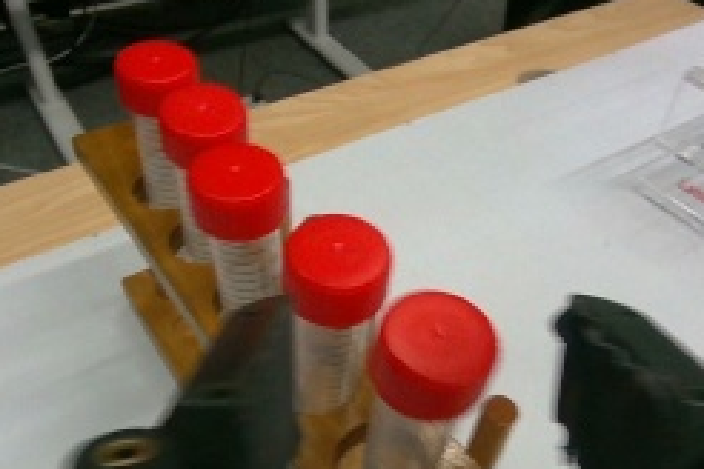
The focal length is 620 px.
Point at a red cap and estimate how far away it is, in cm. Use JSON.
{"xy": [436, 344], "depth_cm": 8.6}
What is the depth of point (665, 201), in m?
0.349
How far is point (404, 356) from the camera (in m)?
0.085
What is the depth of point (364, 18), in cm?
194.3
